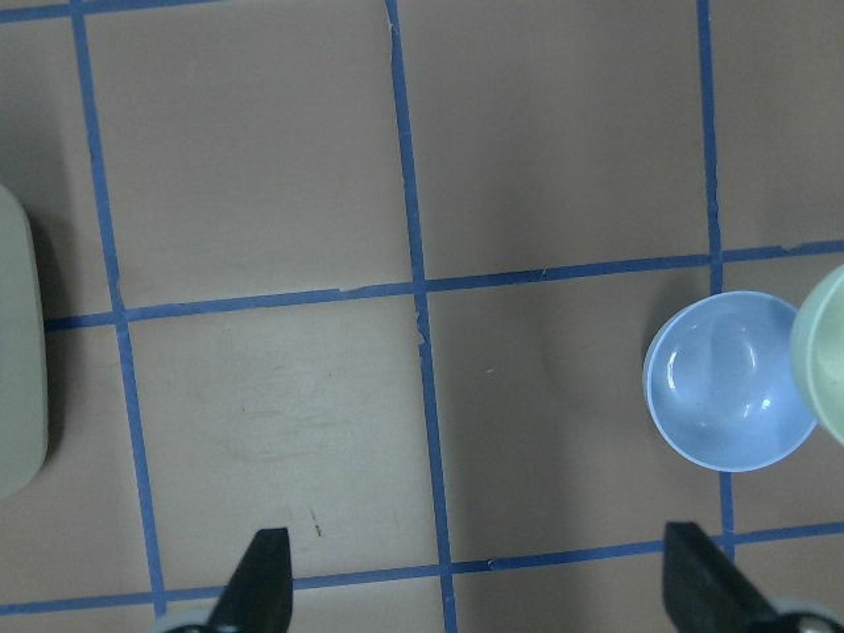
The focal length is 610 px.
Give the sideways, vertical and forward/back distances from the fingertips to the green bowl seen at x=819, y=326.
9.8 inches right, 0.9 inches up and 10.1 inches forward in the gripper frame.
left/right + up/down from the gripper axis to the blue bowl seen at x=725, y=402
The in-plane displacement from the gripper axis to the blue bowl seen at x=725, y=402 amounts to 9.1 inches right and 2.0 inches down.
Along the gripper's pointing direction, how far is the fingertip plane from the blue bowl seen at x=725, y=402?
13.3 inches in the pointing direction.
